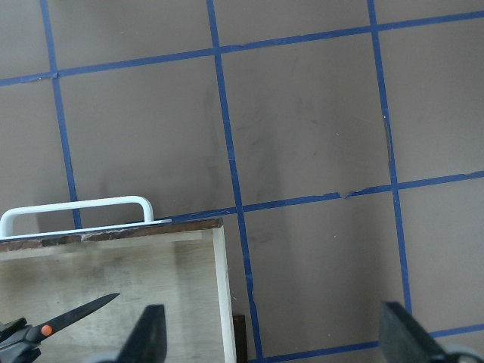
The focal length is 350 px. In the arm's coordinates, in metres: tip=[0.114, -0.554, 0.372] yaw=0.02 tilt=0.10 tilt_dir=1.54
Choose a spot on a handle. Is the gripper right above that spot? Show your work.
Handle: pixel (10, 215)
Where the gripper would land: (251, 221)
Gap right in the picture ≈ -0.271 m
Gap up in the picture ≈ 0.026 m
Picture right, in the arm's axes = (cos(yaw), sin(yaw)) = (cos(0.02), sin(0.02)) = (1.000, 0.020)
Picture up, in the arm's axes = (-sin(yaw), cos(yaw)) = (-0.020, 1.000)
Move = gap right × picture right + gap up × picture up = -0.271 × (1.000, 0.020) + 0.026 × (-0.020, 1.000) = (-0.272, 0.021) m
Goal = tip + move = (0.114, -0.554) + (-0.272, 0.021) = (-0.158, -0.533) m
Distance to move = √((-0.272)² + 0.021²) = 0.273 m
Lined up (within 0.02 m)? 0.273 ≥ 0.02, so no
